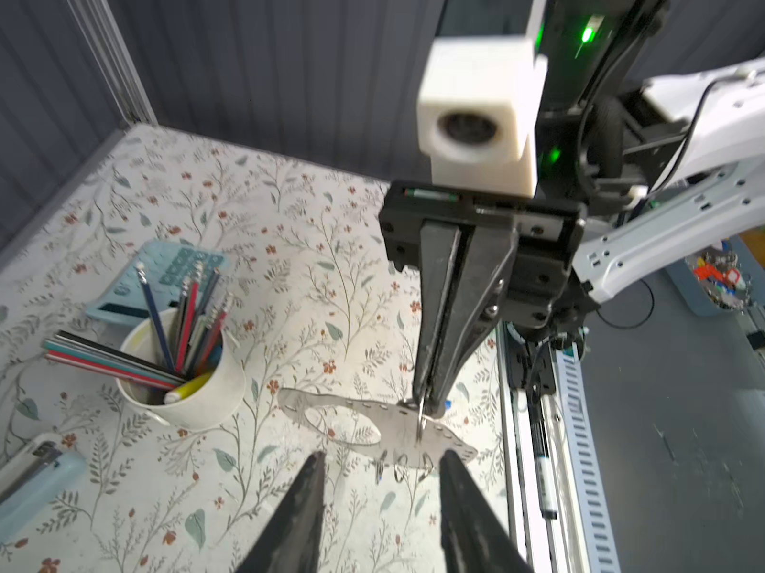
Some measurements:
- Suppose the image is mirrored so that its top and bottom trade places. Is the pale blue stapler seen at [16, 490] then on the left or right side?
= left
- To approach the white cup seen at [209, 402] from its side facing away from the gripper, should you come in from the left or right, in the camera's view?
= left
- After swapping the pale blue stapler seen at [16, 490] with the white cup seen at [209, 402], is the white cup seen at [209, 402] on the right or left side of the pale blue stapler seen at [16, 490], as seen by the camera?
= left
